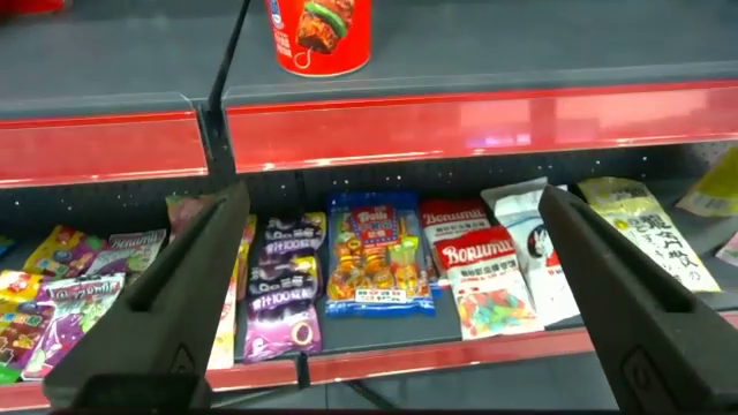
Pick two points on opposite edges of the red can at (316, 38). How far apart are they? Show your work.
Physical span ≈ 6.7 cm
Opposite edges: (275, 38), (370, 38)
Span in pixels = 370 − 275 = 95 px
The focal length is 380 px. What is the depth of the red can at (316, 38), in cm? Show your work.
Distance = focal length × physical span ÷ span in pixels = 380 × 6.7 ÷ 95 = 26.8 cm
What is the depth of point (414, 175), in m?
0.697
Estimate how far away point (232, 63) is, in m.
0.277
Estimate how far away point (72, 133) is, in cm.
26.4
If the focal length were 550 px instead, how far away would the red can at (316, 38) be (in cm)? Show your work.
Distance = focal length × physical span ÷ span in pixels = 550 × 6.7 ÷ 95 = 38.8 cm
